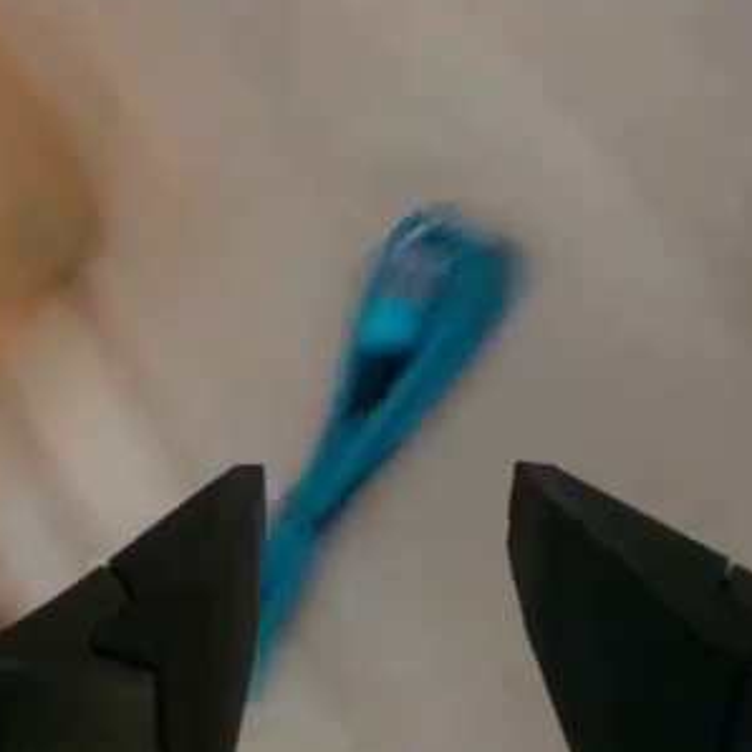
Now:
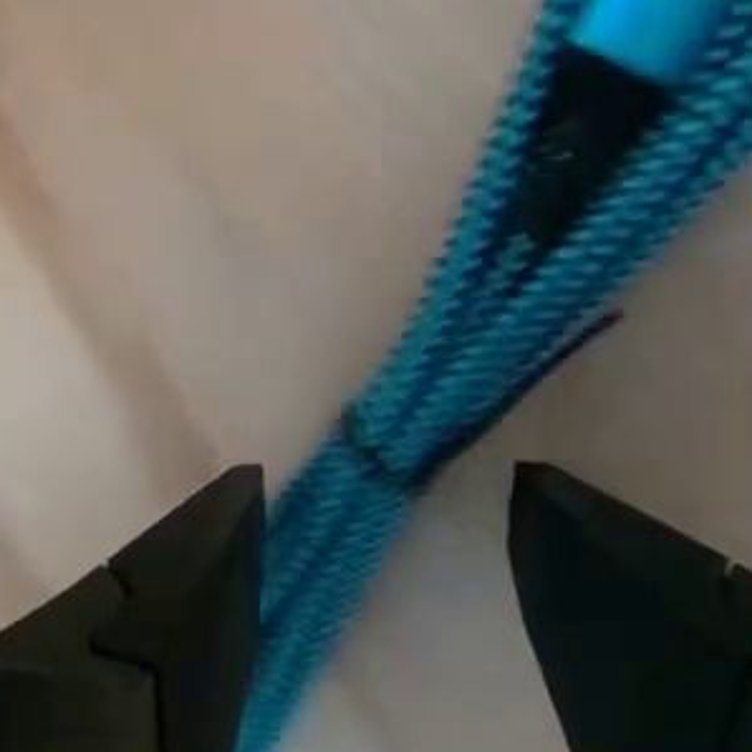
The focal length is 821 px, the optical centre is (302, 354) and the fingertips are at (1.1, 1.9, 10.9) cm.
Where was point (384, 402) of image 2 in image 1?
[305, 487]
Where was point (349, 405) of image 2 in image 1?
[290, 490]
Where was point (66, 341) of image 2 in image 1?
[153, 458]
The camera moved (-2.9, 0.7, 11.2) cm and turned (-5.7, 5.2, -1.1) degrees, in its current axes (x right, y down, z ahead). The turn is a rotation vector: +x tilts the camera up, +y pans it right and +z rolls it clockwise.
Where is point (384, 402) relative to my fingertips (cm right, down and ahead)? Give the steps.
Same point in image 1: (305, 487)
Lens distortion: small
With the camera's turn undone = (305, 487) rotated by (5.7, -5.2, 1.1) degrees = (229, 404)
Disparity in x = 229 - 384 = -155 px
Pixels from centre = 229 - 302 = -73 px
Depth = (focal length · move right - pixels from centre · move ahead) / disparity = (821 · (-2.9) - (-73) · 11.2) / (-155) = (-2380.9 - (-817.6)) / (-155) = -1563.3 / (-155) = 10.1 cm
Right of the camera = (x - centre x) · depth / focal length = (384 - 302) · 10.1 / 821 = 1.0 cm
Down from the camera = (y - centre y) · depth / focal length = (402 - 354) · 10.1 / 821 = 0.6 cm
Offset = (right, down, depth) - fingertips = (1.0, 0.6, 10.1) - (1.1, 1.9, 10.9) = (-0.1, -1.3, -0.8) cm
Between the fingers? maybe
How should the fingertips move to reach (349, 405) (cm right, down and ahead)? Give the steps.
Same point in image 1: (290, 490)
Lens distortion: small
With the camera's turn undone = (290, 490) rotated by (5.7, -5.2, 1.1) degrees = (214, 407)
Disparity in x = 214 - 349 = -135 px
Pixels from centre = 214 - 302 = -88 px
Depth = (focal length · move right - pixels from centre · move ahead) / disparity = (821 · (-2.9) - (-88) · 11.2) / (-135) = (-2380.9 - (-985.6)) / (-135) = -1395.3 / (-135) = 10.3 cm
Right of the camera = (x - centre x) · depth / focal length = (349 - 302) · 10.3 / 821 = 0.6 cm
Down from the camera = (y - centre y) · depth / focal length = (405 - 354) · 10.3 / 821 = 0.6 cm
Offset = (right, down, depth) - fingertips = (0.6, 0.6, 10.3) - (1.1, 1.9, 10.9) = (-0.5, -1.3, -0.6) cm
Between the fingers? maybe
